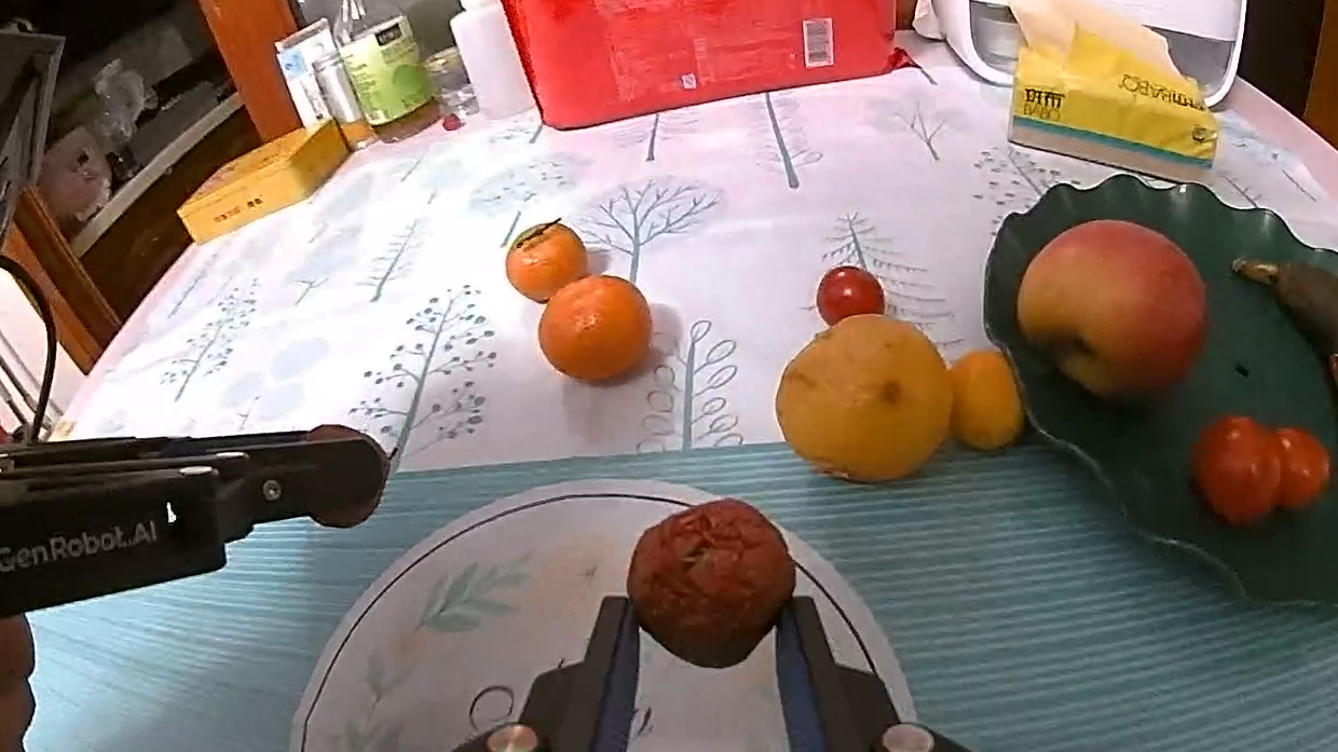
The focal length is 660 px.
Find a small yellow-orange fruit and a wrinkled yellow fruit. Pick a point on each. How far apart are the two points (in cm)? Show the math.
Small yellow-orange fruit: pixel (986, 397), depth: about 19.8 cm
Wrinkled yellow fruit: pixel (863, 397), depth: about 18.4 cm
Offset across the image: about 4.5 cm
Depth offset = 19.8 - 18.4 = 1.4 cm
Total distance = sqrt(offset across the image^2 + depth offset^2) = sqrt(4.5^2 + 1.4^2) = 4.7 cm
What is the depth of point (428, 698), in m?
0.189
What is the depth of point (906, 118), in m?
0.391
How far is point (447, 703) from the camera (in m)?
0.188
